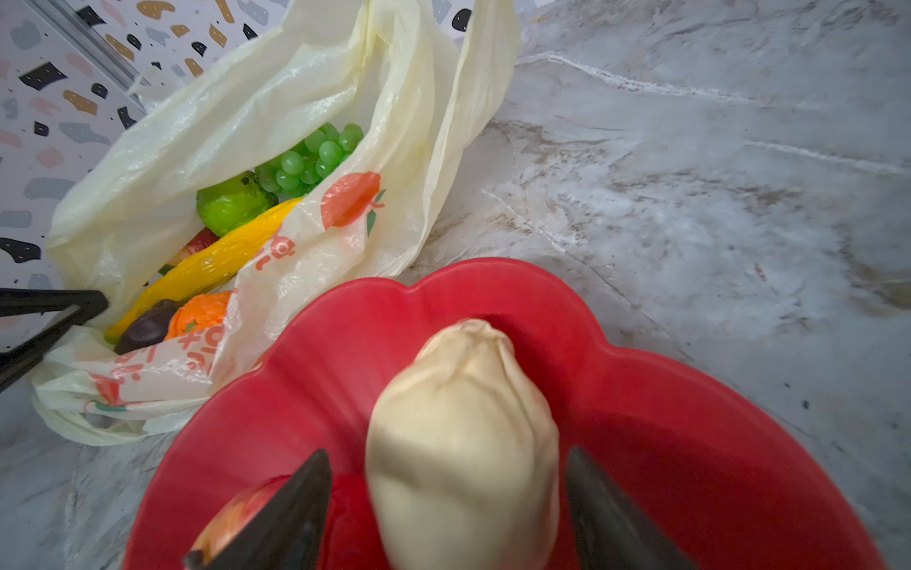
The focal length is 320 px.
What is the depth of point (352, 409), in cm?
17.5
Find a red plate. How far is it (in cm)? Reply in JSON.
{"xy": [716, 471], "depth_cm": 9.0}
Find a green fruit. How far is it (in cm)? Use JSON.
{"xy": [235, 200], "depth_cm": 29.6}
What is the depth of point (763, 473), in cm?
8.2
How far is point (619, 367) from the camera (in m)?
0.10
